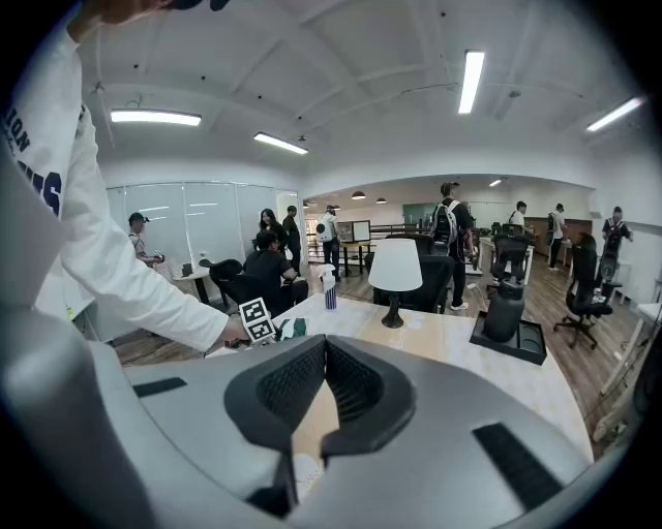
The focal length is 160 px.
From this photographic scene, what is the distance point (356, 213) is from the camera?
557.0 centimetres

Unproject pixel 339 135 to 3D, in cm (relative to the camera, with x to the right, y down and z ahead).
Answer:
(26.1, -315.6, 337.1)

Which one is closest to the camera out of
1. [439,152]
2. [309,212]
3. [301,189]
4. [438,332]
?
[438,332]

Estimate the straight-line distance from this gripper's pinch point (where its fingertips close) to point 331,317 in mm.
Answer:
664

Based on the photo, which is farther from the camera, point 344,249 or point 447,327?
point 344,249

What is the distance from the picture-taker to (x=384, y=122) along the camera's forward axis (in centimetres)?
272.9

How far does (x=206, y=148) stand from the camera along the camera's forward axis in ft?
7.57

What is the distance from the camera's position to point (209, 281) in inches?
102.53

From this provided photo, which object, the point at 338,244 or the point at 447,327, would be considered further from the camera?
the point at 338,244

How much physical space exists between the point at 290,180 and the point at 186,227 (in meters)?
2.96

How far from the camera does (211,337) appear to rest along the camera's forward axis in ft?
0.94

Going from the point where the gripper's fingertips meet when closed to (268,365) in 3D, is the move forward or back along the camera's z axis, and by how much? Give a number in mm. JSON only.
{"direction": "back", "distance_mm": 45}

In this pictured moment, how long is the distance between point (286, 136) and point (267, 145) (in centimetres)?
53.1

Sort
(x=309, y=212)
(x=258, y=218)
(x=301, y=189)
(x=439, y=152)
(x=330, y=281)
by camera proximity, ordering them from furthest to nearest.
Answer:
(x=309, y=212), (x=301, y=189), (x=258, y=218), (x=439, y=152), (x=330, y=281)

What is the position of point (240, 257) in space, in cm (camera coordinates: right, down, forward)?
(-200.1, -4.1, 324.4)

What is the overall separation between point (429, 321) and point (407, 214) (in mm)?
4855

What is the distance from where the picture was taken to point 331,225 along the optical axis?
114.61 inches

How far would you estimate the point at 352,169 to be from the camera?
11.639 feet

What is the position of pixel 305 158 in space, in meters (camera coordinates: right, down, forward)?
(-0.704, -2.986, 4.126)

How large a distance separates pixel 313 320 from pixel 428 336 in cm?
50.0

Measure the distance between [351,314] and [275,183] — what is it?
4.14 meters

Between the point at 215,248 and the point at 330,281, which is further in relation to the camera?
the point at 215,248

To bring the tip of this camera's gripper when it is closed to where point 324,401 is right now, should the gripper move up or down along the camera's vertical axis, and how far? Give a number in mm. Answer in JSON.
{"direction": "down", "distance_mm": 317}

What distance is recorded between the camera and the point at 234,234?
3.10 m

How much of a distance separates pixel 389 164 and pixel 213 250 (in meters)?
4.18

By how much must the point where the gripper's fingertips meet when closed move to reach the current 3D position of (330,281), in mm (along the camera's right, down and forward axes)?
(12, 55, 654)

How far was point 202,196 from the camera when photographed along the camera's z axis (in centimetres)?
246.0
